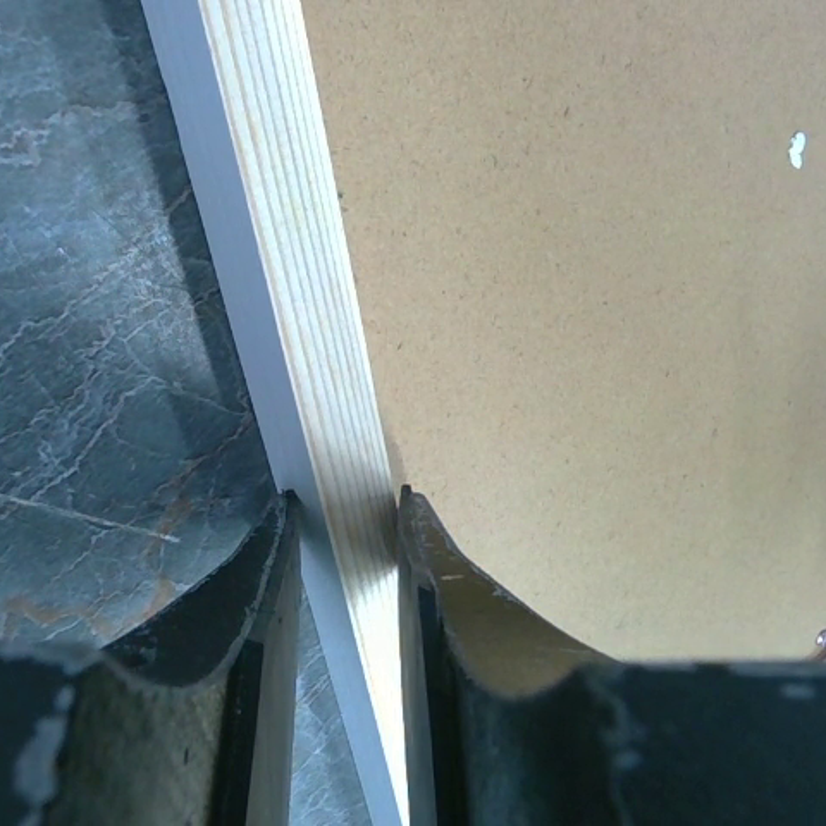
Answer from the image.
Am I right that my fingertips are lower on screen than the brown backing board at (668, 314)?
Yes.
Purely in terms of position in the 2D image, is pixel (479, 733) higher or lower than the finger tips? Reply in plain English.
Pixel (479, 733) is lower in the 2D image.
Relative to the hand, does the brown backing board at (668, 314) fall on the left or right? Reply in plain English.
right
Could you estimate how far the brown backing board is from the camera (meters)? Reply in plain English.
That's 0.195 m.
